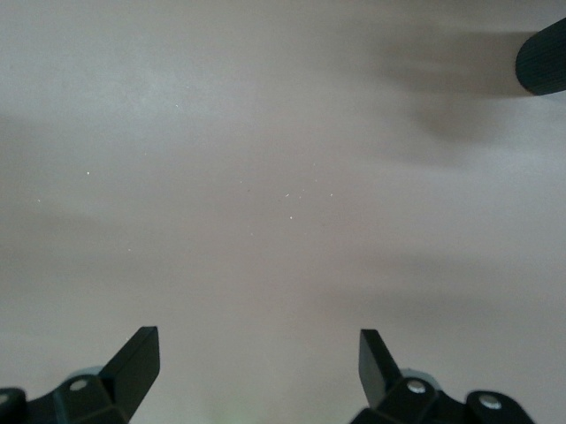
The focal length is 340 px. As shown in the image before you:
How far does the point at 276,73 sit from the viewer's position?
0.544 m

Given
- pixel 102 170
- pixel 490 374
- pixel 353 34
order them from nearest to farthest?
pixel 353 34
pixel 102 170
pixel 490 374

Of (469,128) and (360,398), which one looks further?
(360,398)

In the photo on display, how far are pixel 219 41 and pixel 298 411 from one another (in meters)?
0.668

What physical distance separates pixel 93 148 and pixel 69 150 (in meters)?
0.042

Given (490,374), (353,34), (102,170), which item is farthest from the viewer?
(490,374)

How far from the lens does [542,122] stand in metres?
0.546

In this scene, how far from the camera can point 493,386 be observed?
62.3 cm

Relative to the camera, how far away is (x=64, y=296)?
0.615 metres

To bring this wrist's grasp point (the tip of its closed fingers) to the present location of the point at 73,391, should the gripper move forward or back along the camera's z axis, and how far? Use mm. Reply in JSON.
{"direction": "back", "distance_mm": 60}

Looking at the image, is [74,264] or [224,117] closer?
[224,117]

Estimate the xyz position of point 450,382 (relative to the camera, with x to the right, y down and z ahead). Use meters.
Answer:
(0.304, 0.312, 0.624)

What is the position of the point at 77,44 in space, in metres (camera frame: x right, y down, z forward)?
(-0.333, -0.271, 0.544)

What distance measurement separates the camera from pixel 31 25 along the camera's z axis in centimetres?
54.1

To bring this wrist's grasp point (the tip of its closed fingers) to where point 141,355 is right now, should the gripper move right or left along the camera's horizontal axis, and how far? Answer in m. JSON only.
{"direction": "left", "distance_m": 0.045}

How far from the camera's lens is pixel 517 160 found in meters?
0.557

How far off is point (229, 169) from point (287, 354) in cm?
35.0

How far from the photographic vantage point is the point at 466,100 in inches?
21.40

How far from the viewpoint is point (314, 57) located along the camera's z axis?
1.767 ft

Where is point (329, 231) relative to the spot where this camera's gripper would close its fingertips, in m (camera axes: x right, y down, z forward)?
(0.086, -0.028, 0.420)

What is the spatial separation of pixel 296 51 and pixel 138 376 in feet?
1.717

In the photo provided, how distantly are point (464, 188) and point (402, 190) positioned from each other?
103 mm

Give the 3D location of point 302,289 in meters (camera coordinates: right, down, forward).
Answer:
(0.031, 0.133, 0.601)

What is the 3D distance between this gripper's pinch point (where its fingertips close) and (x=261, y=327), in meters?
0.476

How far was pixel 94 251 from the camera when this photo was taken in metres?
0.600

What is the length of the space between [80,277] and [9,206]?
173 millimetres

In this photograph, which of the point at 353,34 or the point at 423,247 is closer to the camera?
the point at 353,34
